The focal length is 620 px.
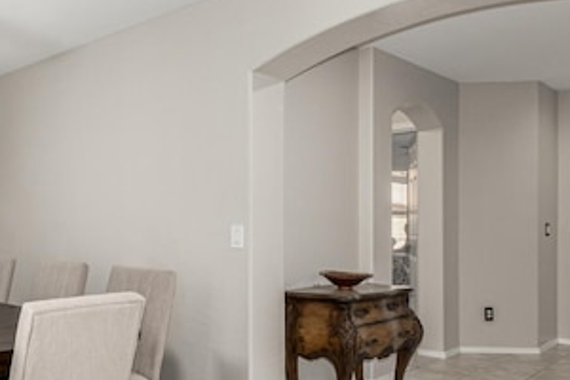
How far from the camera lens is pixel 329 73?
448 centimetres

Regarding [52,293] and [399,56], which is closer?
[52,293]

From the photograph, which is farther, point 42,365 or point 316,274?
point 316,274

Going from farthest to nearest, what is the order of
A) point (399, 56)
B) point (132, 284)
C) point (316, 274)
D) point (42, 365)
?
point (399, 56)
point (316, 274)
point (132, 284)
point (42, 365)

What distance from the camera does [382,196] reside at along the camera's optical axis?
4.95 m

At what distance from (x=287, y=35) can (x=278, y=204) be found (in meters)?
0.90

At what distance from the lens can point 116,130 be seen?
13.0 feet

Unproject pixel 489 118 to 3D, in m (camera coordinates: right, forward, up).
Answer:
(1.78, 6.17, 0.63)

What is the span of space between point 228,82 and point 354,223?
5.62ft

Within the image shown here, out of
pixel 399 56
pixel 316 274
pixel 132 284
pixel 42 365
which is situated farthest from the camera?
pixel 399 56

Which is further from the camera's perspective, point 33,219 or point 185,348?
point 33,219

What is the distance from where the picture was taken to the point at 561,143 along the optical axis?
21.8 feet

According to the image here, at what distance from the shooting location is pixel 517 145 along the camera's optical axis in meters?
6.13

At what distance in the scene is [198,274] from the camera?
3.48 m

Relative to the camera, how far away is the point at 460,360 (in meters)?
5.63

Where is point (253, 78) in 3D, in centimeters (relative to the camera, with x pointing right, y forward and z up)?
(-18, 331, 57)

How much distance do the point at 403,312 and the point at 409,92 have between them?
2.05m

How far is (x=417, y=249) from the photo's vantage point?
19.5ft

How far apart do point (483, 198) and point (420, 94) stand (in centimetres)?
126

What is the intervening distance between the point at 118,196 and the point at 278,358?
1.44 m

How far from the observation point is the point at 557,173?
6.60 metres

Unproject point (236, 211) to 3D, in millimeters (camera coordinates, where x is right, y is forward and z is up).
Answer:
(-265, 3333, -118)

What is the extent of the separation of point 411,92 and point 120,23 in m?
2.54
